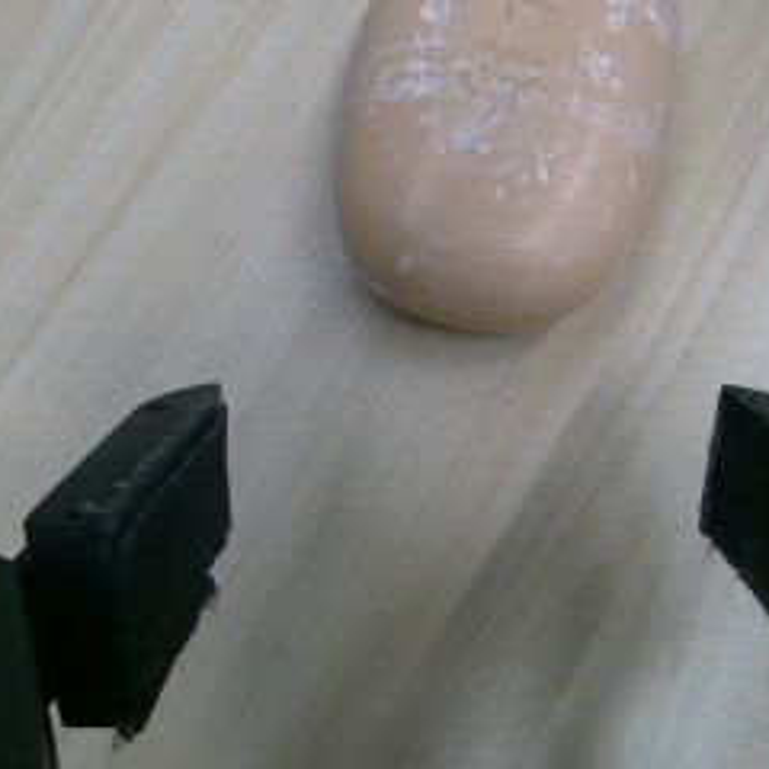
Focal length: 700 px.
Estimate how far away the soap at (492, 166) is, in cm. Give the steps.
Actual size ≈ 5.4 cm
Endpoints: (338, 166), (652, 166)
Apparent size = 652 - 338 = 314 px
Distance = focal length × actual size / apparent size = 700 × 5.4 / 314 = 12.0 cm
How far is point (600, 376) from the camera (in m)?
0.133
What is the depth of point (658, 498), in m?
0.128
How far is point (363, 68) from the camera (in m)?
0.124
